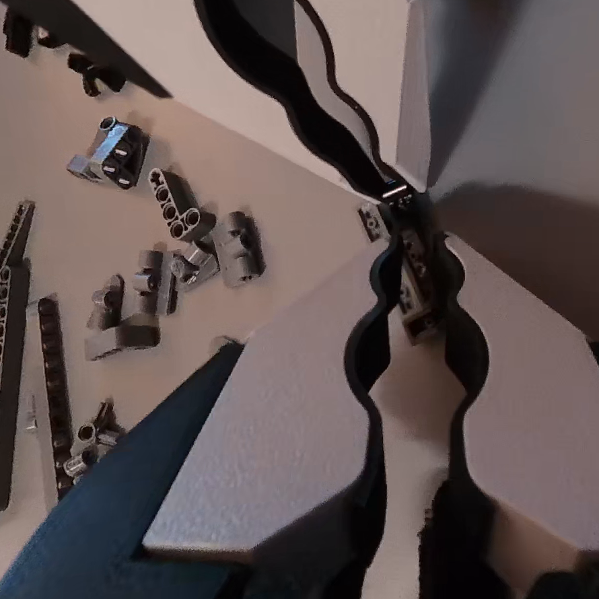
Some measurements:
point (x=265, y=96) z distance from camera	5.1 inches
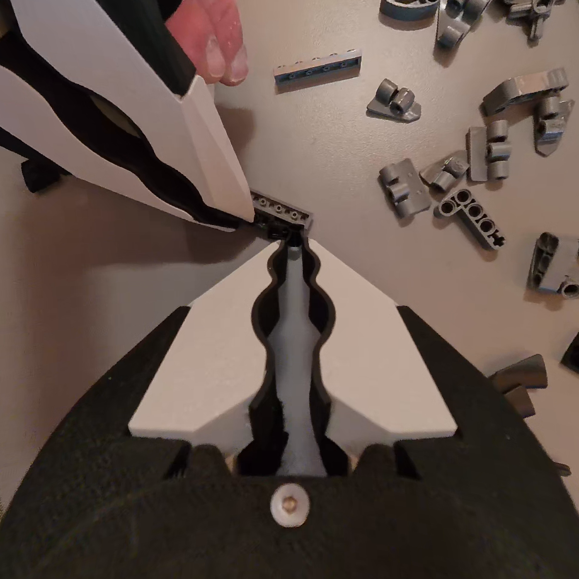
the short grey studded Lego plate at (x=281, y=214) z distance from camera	6.1 inches
